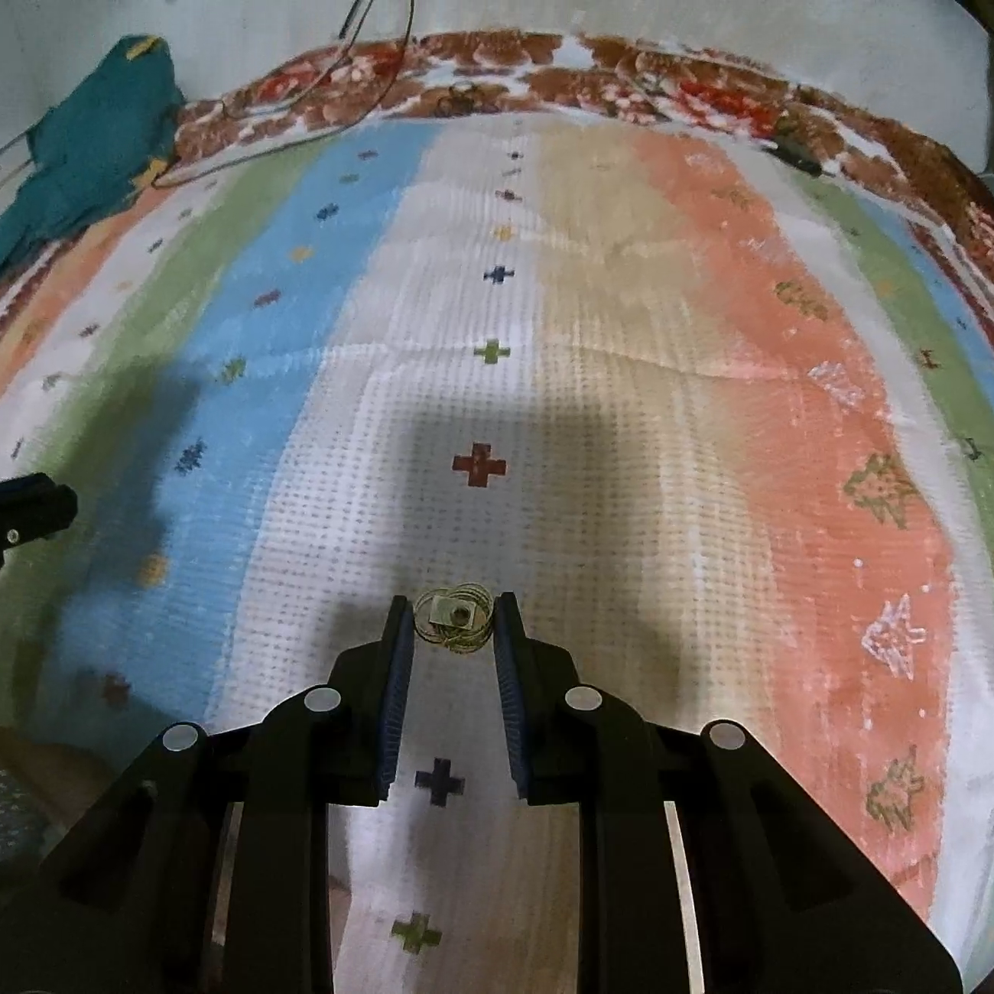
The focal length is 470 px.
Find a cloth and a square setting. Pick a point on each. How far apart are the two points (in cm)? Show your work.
Cloth: pixel (615, 345), depth ≈ 20.3 cm
Square setting: pixel (455, 618), depth ≈ 11.8 cm
Difference in the image plane ≈ 12.6 cm
Depth difference = 20.3 - 11.8 = 8.5 cm
Total distance = √(difference in the image plane² + depth difference²) = √(12.6² + 8.5²) = 15.2 cm
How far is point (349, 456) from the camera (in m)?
0.19
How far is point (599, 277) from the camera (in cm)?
23.1
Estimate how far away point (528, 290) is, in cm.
22.7
